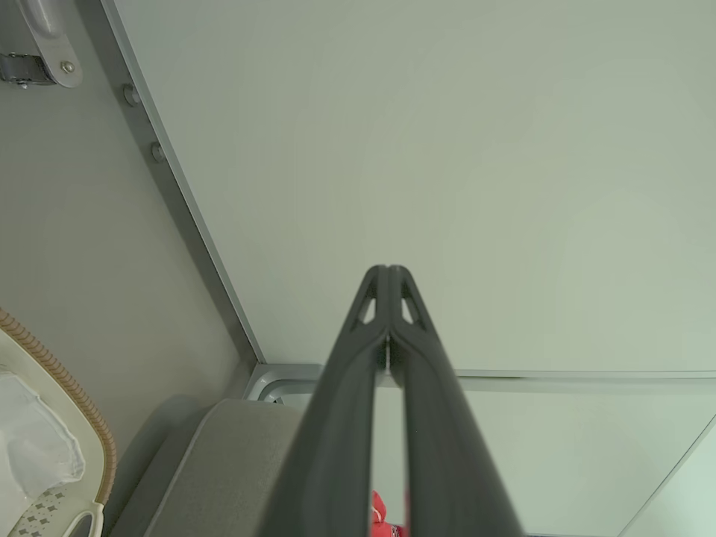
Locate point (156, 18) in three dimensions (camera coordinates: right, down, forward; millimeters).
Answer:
(-284, -353, 499)

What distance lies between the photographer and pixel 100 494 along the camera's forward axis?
1.364 ft

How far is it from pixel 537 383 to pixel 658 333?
269 millimetres

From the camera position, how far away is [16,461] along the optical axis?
15.26 inches

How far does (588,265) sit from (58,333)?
2.731ft

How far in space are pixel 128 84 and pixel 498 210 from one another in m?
0.668

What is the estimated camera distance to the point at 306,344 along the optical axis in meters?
0.864

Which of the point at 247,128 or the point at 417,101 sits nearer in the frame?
the point at 417,101

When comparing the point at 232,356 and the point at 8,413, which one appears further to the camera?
the point at 232,356

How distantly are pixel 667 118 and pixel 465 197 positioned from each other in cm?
29.4

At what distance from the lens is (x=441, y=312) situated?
29.34 inches

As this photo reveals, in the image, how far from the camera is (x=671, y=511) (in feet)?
3.469

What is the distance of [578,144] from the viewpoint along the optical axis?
50.2 cm

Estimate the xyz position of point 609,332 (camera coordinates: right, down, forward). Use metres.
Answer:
(0.510, 0.129, 0.703)

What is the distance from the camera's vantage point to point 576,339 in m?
0.732

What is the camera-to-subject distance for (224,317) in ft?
2.924

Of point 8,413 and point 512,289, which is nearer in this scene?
point 8,413

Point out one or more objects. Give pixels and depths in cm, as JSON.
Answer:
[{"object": "basket", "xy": [11, 344], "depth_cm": 32.5}]
